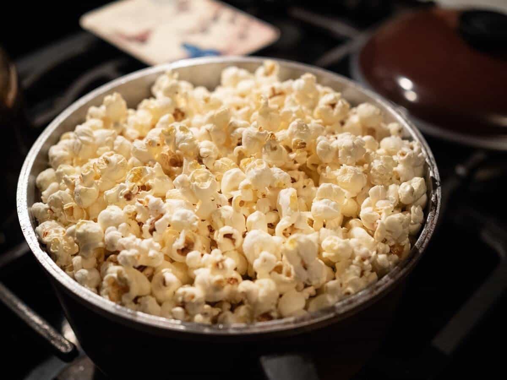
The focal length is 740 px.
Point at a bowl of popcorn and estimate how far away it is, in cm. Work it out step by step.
Position in the image: (227, 200)
Opposite edges: (20, 215), (437, 185)
Span in pixels = sqrt((437 - 20)^2 + (215 - 185)^2) = 418 px
Actual span ≈ 21.5 cm
Distance = focal length * actual span / span in pixels = 740 * 21.5 / 418 = 38.1 cm
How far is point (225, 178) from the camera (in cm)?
38.3
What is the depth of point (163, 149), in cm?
40.5
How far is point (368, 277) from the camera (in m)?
0.358
